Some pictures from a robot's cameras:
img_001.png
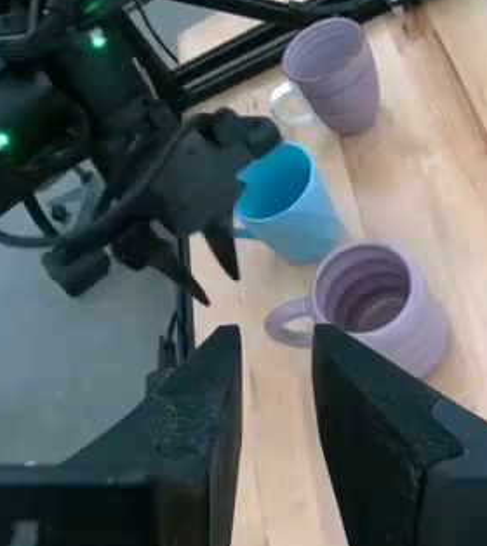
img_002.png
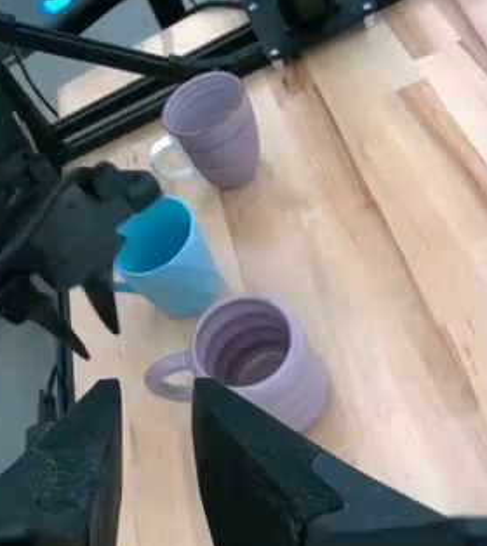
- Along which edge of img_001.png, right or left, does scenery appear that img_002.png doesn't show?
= left
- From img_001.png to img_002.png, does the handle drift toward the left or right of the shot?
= left
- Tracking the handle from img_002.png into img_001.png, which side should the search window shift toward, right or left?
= right
